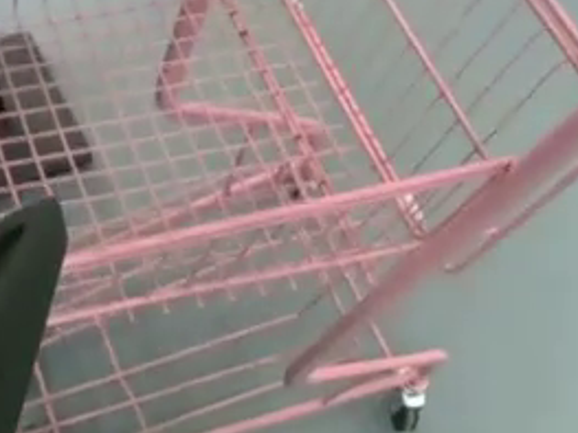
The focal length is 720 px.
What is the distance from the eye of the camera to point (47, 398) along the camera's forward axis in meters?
0.936

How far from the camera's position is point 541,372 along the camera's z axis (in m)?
1.181

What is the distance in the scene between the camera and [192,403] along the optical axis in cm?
103.6

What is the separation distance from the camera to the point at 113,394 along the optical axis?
1012 millimetres

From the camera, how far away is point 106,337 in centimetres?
106.1

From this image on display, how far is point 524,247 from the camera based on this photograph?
1294 millimetres

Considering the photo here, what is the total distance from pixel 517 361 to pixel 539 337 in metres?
0.065

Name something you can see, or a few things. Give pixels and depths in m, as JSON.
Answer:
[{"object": "cart", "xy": [506, 172], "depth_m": 0.487}]

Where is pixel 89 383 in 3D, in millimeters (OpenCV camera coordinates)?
(-284, 238, 1015)

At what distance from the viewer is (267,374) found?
107.8 centimetres

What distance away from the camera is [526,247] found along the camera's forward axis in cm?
129.5

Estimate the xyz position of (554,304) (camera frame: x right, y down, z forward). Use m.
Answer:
(0.459, 0.153, 1.251)
